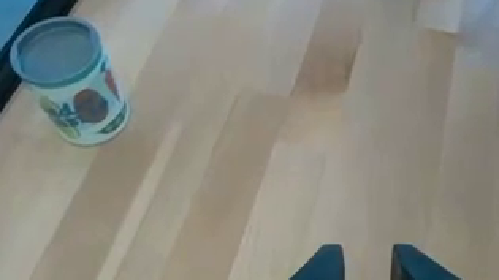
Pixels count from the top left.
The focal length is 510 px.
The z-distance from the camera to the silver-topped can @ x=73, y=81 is 14.7 in.
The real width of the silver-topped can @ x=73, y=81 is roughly 2.5 in.
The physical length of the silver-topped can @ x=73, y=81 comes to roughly 4.0 in.
